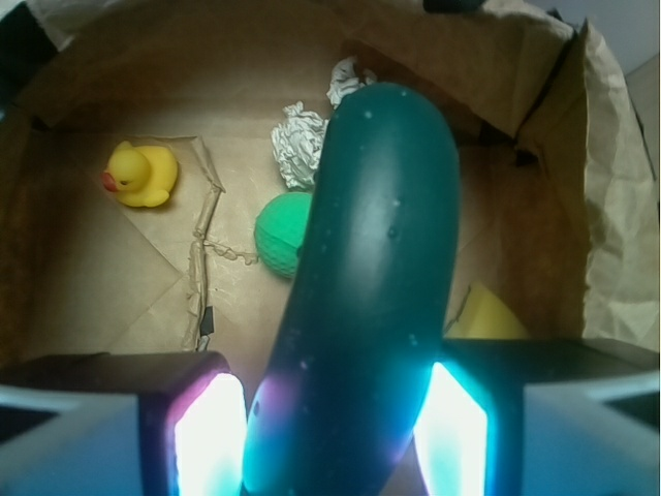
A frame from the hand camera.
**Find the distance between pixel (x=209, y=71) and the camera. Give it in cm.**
Relative to the camera, pixel (x=209, y=71) sits at a depth of 16.7 cm.

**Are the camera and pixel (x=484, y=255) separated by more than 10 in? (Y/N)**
N.

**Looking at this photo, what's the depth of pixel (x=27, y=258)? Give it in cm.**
From the lens, pixel (x=27, y=258) is about 17.0 cm away.

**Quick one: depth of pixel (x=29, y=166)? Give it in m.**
Pixel (x=29, y=166) sits 0.173 m from the camera.

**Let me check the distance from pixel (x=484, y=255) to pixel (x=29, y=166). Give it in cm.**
The Euclidean distance from pixel (x=484, y=255) to pixel (x=29, y=166) measures 25.0 cm.

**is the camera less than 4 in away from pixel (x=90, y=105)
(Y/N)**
N.

